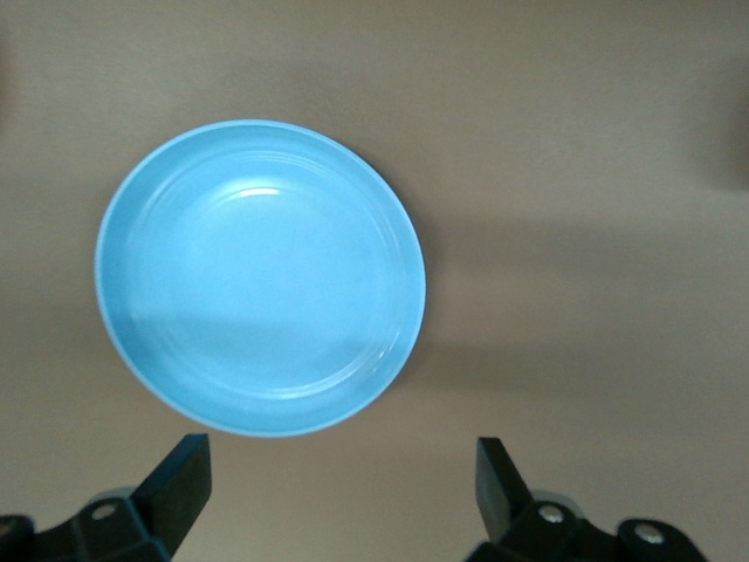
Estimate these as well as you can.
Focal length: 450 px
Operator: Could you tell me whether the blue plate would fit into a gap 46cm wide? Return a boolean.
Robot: True
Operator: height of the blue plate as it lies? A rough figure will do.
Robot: About 2cm
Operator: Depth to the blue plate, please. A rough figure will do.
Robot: About 29cm
